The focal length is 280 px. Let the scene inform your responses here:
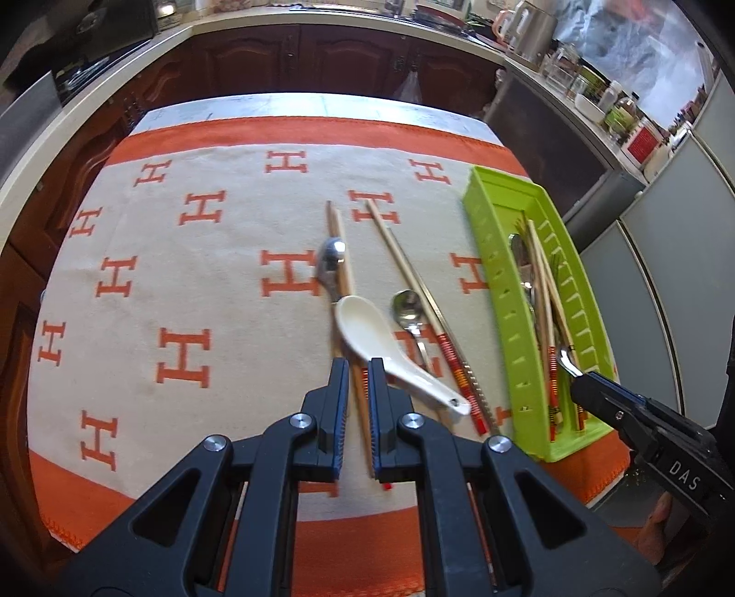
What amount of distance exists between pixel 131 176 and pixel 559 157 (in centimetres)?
95.4

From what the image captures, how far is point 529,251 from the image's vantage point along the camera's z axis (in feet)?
0.874

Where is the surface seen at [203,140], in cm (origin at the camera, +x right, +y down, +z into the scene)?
(-20.5, -19.4, 29.2)

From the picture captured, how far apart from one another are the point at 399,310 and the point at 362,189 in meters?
0.139

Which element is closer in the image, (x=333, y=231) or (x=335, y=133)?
(x=333, y=231)

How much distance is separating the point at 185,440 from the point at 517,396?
0.830 feet

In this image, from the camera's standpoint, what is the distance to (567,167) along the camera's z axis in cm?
57.3

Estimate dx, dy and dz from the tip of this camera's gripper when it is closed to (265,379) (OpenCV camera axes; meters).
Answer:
(-0.065, 0.028, 0.051)

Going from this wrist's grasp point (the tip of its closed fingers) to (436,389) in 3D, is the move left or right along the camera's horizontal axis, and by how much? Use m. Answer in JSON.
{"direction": "right", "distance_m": 0.054}

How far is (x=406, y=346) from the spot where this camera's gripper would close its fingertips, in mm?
89

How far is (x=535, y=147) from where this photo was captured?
0.674 m

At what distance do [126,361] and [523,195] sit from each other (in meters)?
0.453

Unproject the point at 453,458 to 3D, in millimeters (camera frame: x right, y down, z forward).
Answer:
(24, 44, 61)

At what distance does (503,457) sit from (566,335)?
0.762 ft

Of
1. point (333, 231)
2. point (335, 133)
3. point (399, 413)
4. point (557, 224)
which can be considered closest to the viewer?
point (399, 413)

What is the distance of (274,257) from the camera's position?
0.747ft

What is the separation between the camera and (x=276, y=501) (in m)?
0.048

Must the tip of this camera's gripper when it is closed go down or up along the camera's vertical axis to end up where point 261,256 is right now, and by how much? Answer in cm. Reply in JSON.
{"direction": "up", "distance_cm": 6.1}

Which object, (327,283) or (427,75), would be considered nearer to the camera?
(327,283)

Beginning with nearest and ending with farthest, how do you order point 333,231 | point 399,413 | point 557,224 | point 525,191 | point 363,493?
point 399,413
point 363,493
point 333,231
point 557,224
point 525,191

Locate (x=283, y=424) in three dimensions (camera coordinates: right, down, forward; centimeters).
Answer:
(-2.4, 4.2, 7.8)

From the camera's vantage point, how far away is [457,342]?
0.219 m

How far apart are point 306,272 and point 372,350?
84 mm

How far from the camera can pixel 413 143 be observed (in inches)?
13.76

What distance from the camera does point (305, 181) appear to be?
277 mm

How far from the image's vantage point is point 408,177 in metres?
0.308
